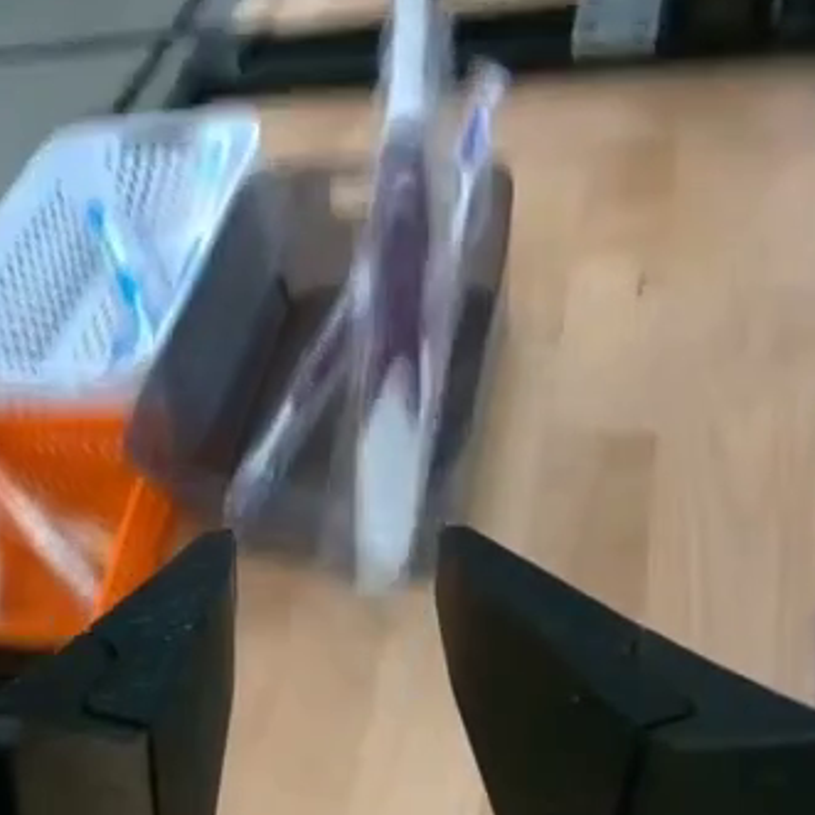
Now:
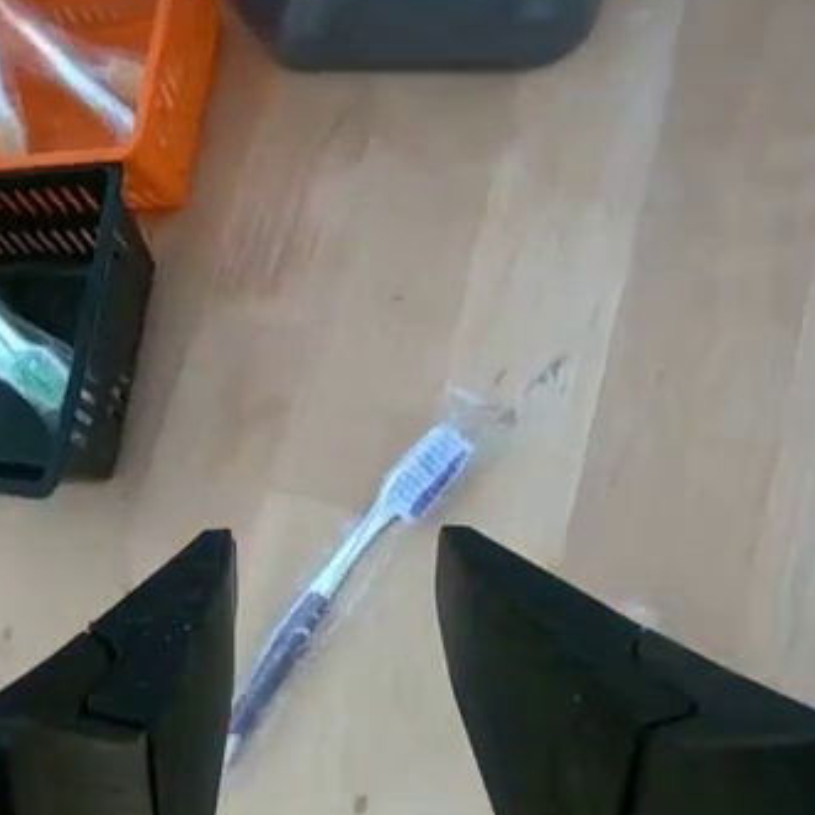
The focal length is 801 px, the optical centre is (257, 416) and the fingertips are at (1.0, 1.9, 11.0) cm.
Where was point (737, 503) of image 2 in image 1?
out of view
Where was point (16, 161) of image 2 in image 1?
out of view
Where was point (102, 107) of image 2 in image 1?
[68, 577]
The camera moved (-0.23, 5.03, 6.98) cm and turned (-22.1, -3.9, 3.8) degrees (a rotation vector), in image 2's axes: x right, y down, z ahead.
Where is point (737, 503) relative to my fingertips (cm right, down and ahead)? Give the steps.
In image 1: out of view, so can't triangulate
Depth ≈ 21.3 cm
Right of the camera = (x − centre x) × depth ÷ focal length = (737 − 257) × 21.3 ÷ 801 = 12.8 cm
Down from the camera = (y − centre y) × depth ÷ focal length = (503 − 416) × 21.3 ÷ 801 = 2.3 cm
From the fingertips = (right, down, depth) − fingertips = (12.8, 2.3, 21.3) − (1.0, 1.9, 11.0) = (11.8, 0.4, 10.3) cm
If I closed now, would that point be between the fingertips? no
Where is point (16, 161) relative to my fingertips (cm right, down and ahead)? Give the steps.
In image 1: out of view, so can't triangulate
Depth ≈ 26.7 cm
Right of the camera = (x − centre x) × depth ÷ focal length = (16 − 257) × 26.7 ÷ 801 = -8.0 cm
Down from the camera = (y − centre y) × depth ÷ focal length = (161 − 416) × 26.7 ÷ 801 = -8.5 cm
From the fingertips = (right, down, depth) − fingertips = (-8.0, -8.5, 26.7) − (1.0, 1.9, 11.0) = (-9.0, -10.4, 15.7) cm
If I closed now, would that point be between the fingertips? no
